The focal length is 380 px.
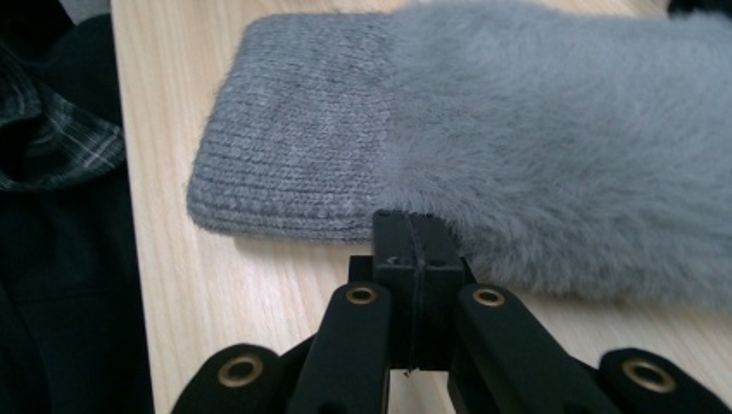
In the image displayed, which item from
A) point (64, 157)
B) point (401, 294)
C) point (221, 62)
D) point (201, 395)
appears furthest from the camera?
point (64, 157)

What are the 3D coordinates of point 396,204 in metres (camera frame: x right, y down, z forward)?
(0.008, -0.001, 0.099)

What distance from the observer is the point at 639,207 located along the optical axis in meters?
0.10

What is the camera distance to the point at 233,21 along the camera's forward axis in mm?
177

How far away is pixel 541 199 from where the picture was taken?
0.10 m

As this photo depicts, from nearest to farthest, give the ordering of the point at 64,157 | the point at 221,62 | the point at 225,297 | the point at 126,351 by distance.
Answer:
the point at 225,297, the point at 221,62, the point at 126,351, the point at 64,157

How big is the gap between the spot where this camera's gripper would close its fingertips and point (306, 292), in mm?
36

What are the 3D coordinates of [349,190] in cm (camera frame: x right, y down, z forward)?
(-0.4, -0.4, 10.1)

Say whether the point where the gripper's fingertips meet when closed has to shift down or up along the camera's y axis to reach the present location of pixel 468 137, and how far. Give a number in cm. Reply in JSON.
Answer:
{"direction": "up", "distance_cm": 2.6}

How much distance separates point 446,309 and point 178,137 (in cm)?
13.2

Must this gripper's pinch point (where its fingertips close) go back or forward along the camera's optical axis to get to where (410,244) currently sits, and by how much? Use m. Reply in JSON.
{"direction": "back", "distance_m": 0.029}

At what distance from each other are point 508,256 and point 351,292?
4.6 centimetres

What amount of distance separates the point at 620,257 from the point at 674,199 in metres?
0.02

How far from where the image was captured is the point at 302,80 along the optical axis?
0.13 metres

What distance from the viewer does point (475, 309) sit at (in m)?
0.07

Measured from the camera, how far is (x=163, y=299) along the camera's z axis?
128 mm

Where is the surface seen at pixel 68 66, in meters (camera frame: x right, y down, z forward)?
(-0.203, -0.096, 0.255)

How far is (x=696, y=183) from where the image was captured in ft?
0.30

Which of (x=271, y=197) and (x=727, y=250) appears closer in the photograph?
(x=727, y=250)

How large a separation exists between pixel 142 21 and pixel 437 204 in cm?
18.6

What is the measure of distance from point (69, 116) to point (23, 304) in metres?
0.12

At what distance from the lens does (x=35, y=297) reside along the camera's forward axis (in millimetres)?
197

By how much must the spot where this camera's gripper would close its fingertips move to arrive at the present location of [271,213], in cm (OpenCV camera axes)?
(-3.9, -0.4, 1.0)

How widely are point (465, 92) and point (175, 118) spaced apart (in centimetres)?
12.0

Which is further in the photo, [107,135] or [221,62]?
[107,135]

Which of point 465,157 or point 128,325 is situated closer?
point 465,157

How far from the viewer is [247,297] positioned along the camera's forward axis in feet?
0.41
